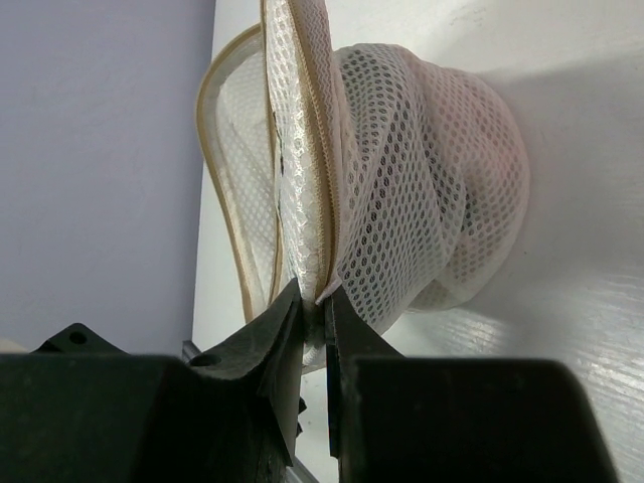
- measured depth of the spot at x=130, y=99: 672 mm
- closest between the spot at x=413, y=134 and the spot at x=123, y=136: the spot at x=413, y=134
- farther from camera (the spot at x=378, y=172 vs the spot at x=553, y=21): the spot at x=553, y=21
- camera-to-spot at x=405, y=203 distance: 157 mm
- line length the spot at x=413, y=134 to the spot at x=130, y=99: 666 mm
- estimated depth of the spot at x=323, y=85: 118 mm
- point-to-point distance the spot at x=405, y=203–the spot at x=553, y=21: 140 mm
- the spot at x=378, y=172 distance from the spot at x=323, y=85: 41 mm
